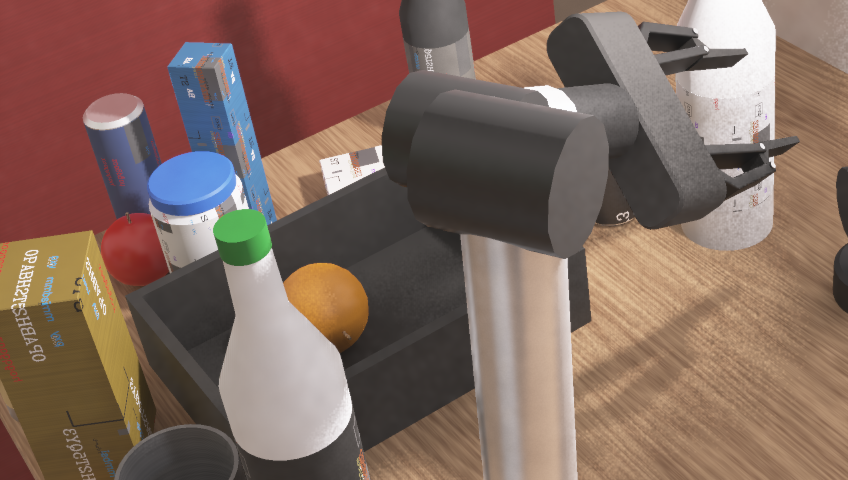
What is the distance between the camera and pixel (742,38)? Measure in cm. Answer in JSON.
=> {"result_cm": 108.4}
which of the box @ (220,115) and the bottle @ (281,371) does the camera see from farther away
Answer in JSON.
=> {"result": "box"}
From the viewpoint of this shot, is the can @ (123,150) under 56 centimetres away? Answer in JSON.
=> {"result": false}
